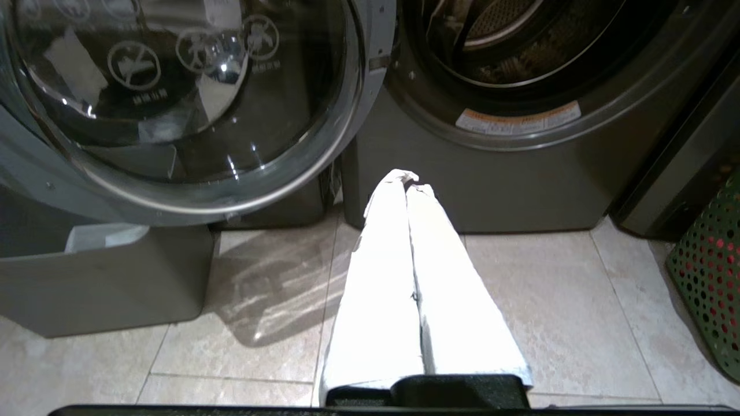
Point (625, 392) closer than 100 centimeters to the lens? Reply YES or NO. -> YES
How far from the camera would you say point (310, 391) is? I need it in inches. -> 29.4 inches
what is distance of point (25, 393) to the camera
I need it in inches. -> 30.7 inches
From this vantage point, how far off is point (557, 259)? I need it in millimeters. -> 919 millimeters
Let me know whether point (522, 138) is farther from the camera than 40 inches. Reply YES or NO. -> NO
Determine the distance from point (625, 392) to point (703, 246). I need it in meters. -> 0.362 meters
